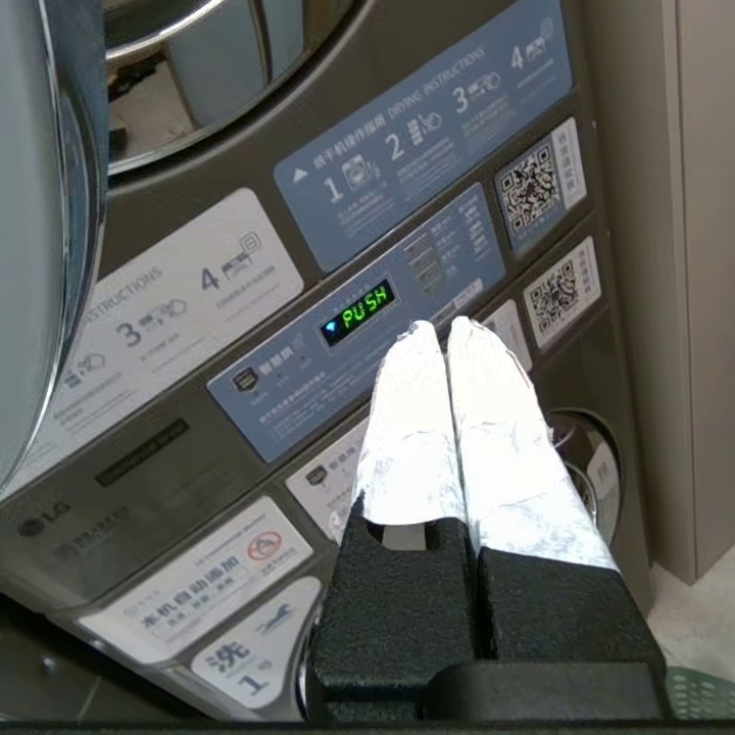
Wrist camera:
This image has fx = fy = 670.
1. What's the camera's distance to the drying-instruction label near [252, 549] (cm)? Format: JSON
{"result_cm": 60.7}
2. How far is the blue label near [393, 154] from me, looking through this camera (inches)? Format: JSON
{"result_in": 19.5}
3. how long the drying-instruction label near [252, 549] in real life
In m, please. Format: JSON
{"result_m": 0.188}
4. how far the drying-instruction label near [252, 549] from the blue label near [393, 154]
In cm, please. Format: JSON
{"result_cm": 36.6}
